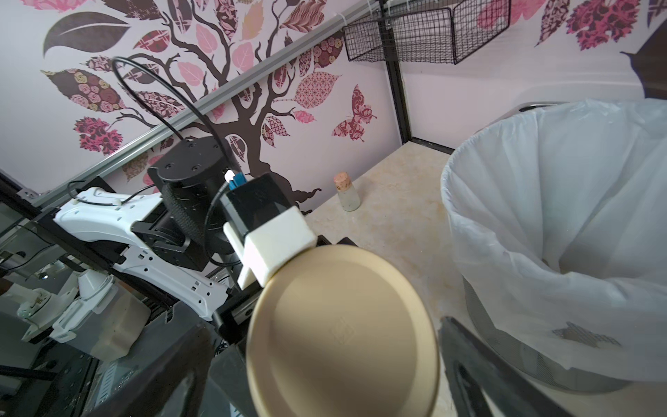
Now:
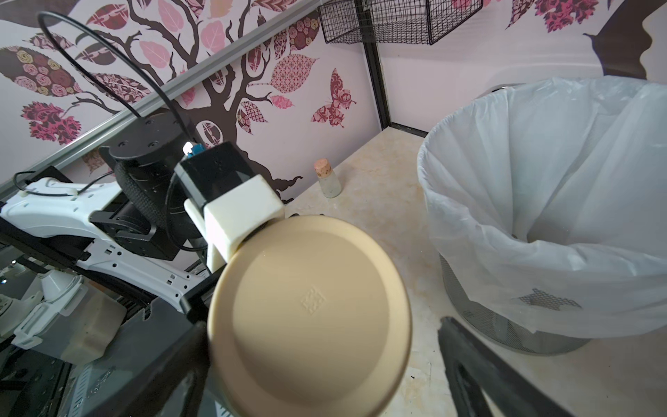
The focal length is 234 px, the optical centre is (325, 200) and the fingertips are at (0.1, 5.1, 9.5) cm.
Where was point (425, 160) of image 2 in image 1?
[448, 180]
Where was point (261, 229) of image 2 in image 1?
[294, 258]
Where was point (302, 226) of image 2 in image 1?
[332, 256]
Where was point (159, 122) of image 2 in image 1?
[201, 145]
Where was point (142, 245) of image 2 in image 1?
[176, 255]
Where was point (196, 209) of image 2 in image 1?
[236, 235]
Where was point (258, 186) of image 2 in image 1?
[294, 217]
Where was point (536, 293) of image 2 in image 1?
[570, 327]
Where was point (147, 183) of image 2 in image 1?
[188, 202]
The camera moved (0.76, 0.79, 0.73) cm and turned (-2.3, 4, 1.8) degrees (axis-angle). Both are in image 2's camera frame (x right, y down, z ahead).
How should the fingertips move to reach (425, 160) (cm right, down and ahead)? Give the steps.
In image 1: (448, 180)
Lens distortion: small
With the camera's turn undone = (448, 180) rotated by (2.3, -4, -1.8) degrees = (428, 168)
Parallax in y = 168 - 160 = 8 px, too small to triangulate
Estimated depth ≈ 30.0 cm
Right of the camera ≈ 12.8 cm
Down from the camera ≈ -4.9 cm
Offset = (right, down, depth) - fingertips = (12.8, -4.9, 30.0) - (0.1, 5.1, 9.5) = (12.7, -10.0, 20.5) cm
Would the fingertips close on that exact spot? no
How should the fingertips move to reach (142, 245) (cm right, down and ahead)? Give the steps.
In image 1: (176, 255)
Lens distortion: small
With the camera's turn undone = (176, 255) rotated by (2.3, -4, -1.8) degrees = (155, 253)
Parallax in x = 155 - 142 = 13 px
Pixels from centre = 155 - 325 = -170 px
Depth = (focal length · move right - pixels from centre · move ahead) / parallax = (234 · 0.76 - (-170) · 0.73) / 13 = (177.84 - (-124.1)) / 13 = 301.94 / 13 = 23.2 cm
Right of the camera ≈ -18.1 cm
Down from the camera ≈ 4.1 cm
Offset = (right, down, depth) - fingertips = (-18.1, 4.1, 23.2) - (0.1, 5.1, 9.5) = (-18.2, -1.0, 13.7) cm
Would the fingertips close on that exact spot? no
